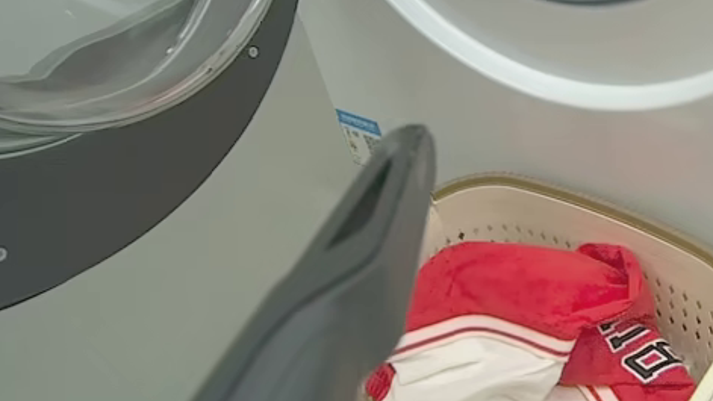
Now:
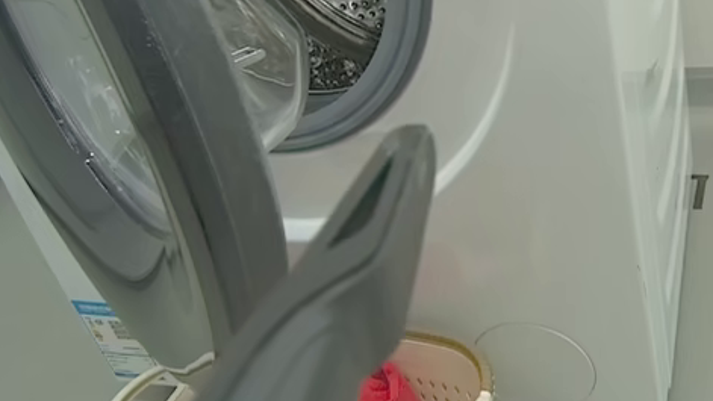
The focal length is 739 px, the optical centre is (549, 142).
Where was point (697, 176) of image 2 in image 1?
out of view
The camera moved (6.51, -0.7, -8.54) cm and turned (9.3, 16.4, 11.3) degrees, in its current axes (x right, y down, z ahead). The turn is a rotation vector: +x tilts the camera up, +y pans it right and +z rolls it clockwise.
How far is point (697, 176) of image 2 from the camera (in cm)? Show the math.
In image 1: out of view, so can't triangulate
Depth ≈ 105.6 cm
